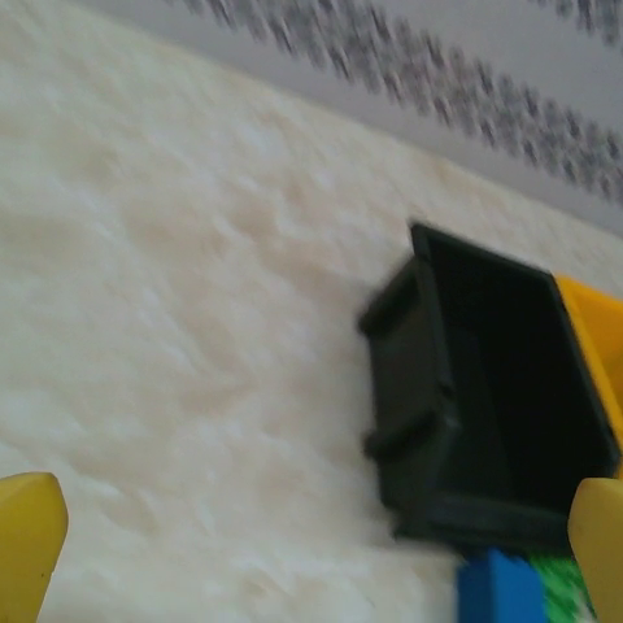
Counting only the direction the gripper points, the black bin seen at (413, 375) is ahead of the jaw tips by seventeen centimetres.
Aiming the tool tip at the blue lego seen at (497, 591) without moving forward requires nine centimetres to the right and sixteen centimetres down.
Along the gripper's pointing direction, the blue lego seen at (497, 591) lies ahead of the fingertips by ten centimetres.
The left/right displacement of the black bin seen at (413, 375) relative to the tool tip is five centimetres to the right.
